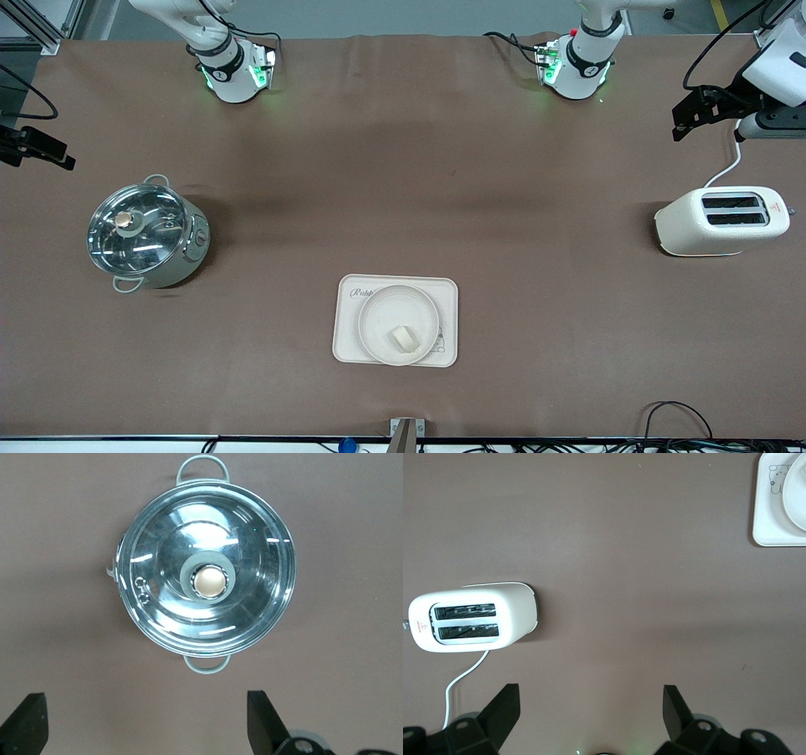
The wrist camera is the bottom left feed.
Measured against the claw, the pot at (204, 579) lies right.
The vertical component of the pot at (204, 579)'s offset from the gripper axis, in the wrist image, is 2.4 centimeters up.
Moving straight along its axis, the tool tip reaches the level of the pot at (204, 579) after 24.7 centimeters.
